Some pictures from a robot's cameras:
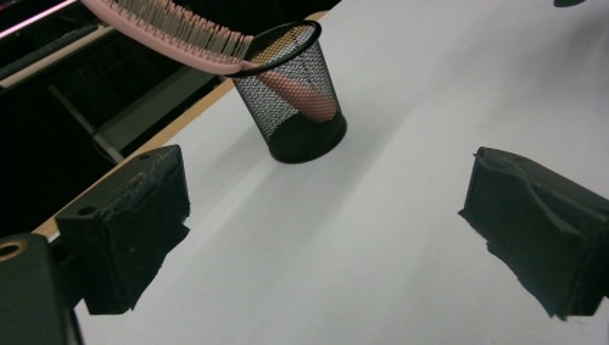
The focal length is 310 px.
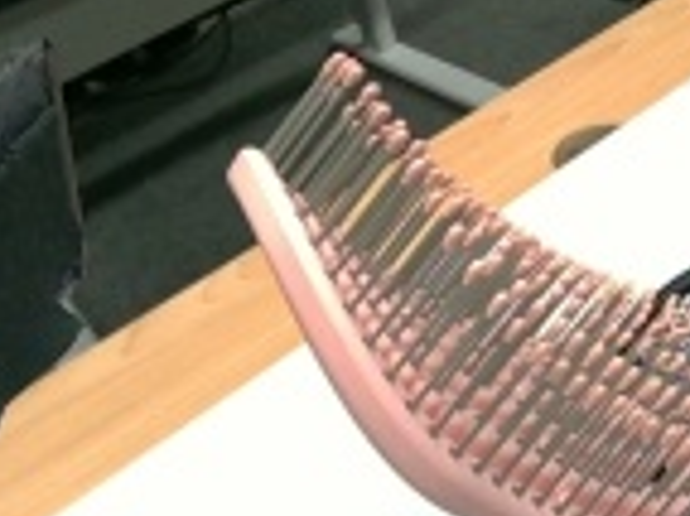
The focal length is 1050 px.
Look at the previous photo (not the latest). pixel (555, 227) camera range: 6.5 cm
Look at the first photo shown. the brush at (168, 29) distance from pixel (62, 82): 151.1 cm
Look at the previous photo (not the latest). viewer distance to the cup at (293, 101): 25.4 cm
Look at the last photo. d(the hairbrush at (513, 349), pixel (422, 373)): 1.4 cm
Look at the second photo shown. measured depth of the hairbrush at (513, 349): 14.8 cm
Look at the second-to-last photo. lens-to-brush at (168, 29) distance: 20.0 cm
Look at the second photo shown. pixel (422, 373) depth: 14.5 cm
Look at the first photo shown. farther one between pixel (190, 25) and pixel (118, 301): pixel (190, 25)
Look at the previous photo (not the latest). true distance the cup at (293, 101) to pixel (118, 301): 20.7 cm
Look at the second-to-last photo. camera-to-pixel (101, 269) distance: 6.5 cm
